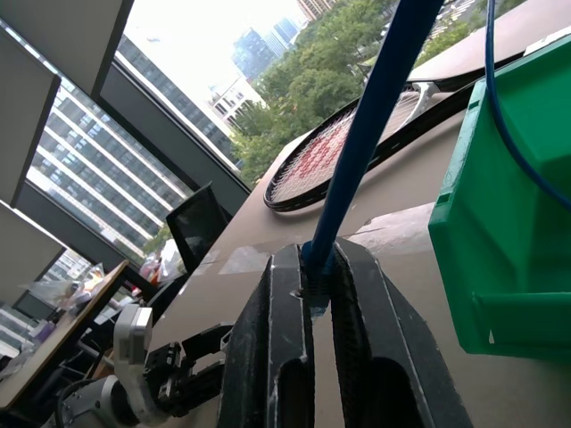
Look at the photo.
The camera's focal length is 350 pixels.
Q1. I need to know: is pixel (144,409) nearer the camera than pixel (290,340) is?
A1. No.

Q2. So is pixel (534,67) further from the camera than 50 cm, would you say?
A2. No.

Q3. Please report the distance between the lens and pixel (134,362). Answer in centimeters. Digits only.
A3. 31.2

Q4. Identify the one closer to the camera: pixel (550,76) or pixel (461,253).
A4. pixel (461,253)

